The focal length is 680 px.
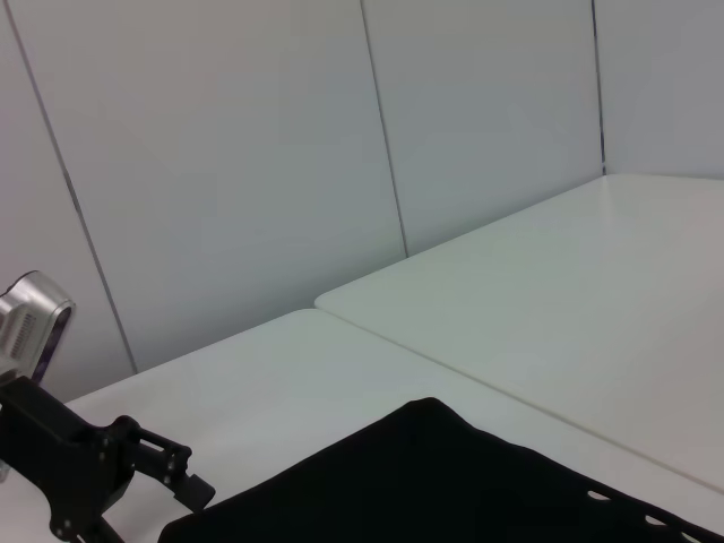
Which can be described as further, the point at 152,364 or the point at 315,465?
the point at 152,364

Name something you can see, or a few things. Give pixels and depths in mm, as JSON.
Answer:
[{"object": "shirt", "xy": [476, 491], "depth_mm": 469}]

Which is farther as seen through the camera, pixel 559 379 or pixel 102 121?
pixel 102 121

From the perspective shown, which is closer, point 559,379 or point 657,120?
point 559,379

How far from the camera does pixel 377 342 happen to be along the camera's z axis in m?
0.731

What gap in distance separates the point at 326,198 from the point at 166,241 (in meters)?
0.216

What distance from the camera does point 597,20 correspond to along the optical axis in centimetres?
106.6

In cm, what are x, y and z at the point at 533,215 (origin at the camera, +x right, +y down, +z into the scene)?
(25.0, -8.9, 104.4)

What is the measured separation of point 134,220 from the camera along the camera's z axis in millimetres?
804

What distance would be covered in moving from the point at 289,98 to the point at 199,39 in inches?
5.00

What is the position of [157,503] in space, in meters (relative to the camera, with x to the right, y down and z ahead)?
(-0.163, 0.178, 0.535)

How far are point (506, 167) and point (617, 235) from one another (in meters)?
0.234

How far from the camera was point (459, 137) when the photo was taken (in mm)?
1002

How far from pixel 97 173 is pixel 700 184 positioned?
826 millimetres

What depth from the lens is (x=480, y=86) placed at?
997 mm

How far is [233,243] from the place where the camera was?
0.870 m

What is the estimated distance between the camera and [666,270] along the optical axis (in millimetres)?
758

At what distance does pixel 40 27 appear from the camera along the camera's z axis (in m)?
0.710
